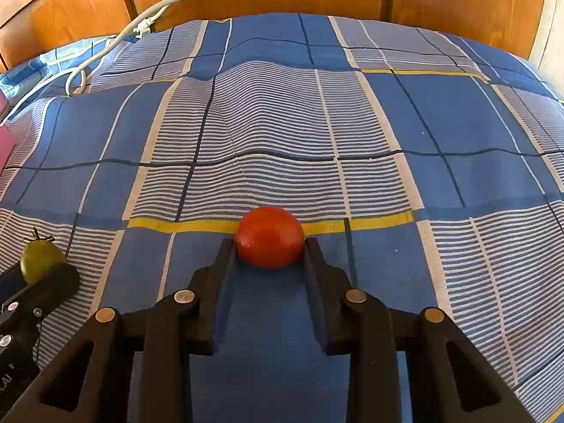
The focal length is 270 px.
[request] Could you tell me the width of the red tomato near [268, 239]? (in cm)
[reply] My estimate is 3.0 cm.
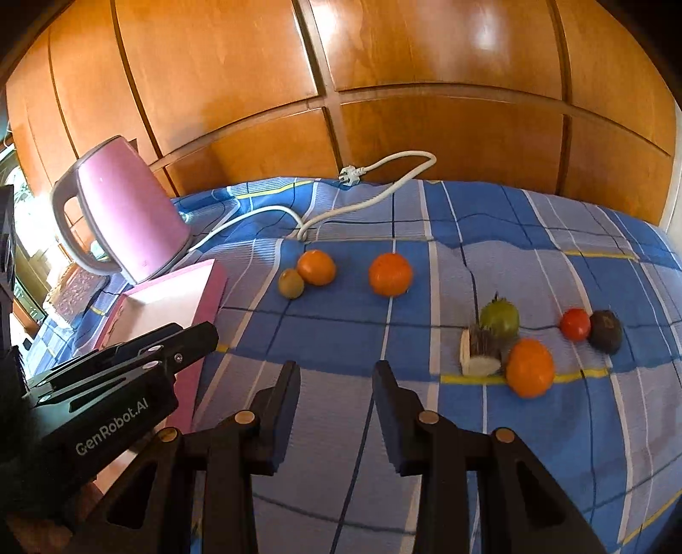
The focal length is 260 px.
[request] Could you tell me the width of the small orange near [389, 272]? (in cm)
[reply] My estimate is 3.8 cm.
